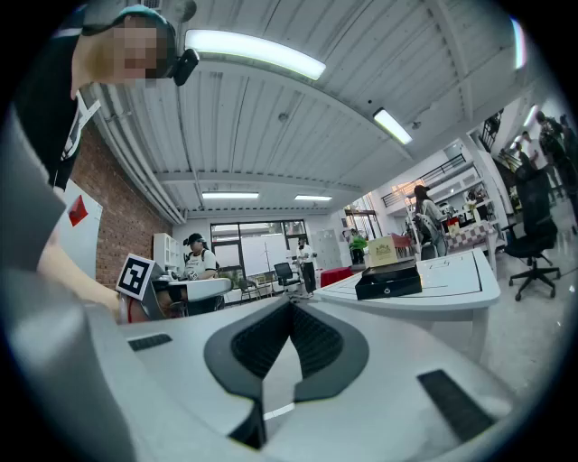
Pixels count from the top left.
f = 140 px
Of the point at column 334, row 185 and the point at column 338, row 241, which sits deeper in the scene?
The point at column 338, row 241.
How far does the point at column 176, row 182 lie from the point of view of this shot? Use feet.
7.1 feet.
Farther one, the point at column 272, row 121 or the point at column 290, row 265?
The point at column 290, row 265.
